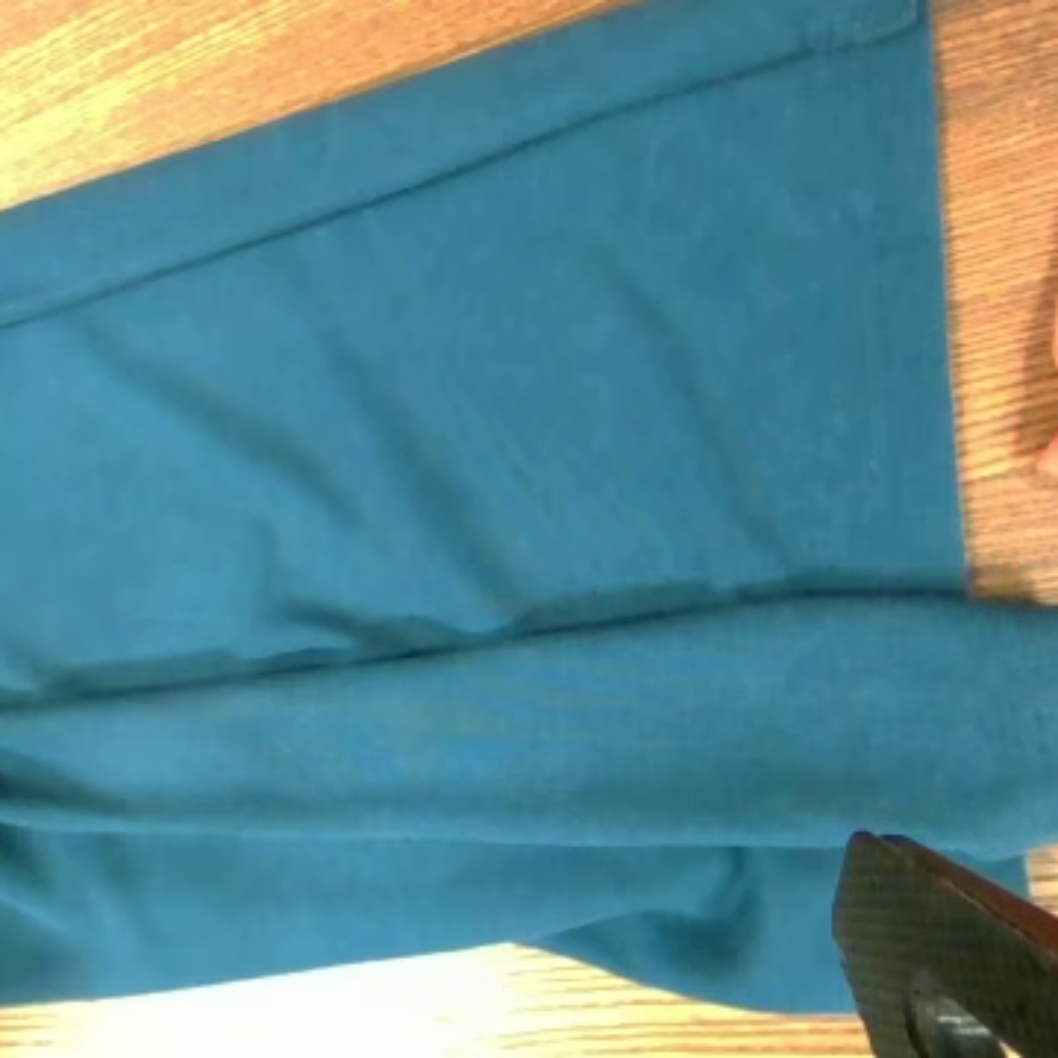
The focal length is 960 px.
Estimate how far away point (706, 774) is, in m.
0.29
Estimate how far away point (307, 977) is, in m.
0.36
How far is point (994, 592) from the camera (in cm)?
27.7
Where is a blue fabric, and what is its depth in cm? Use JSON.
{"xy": [295, 539], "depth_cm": 34.4}
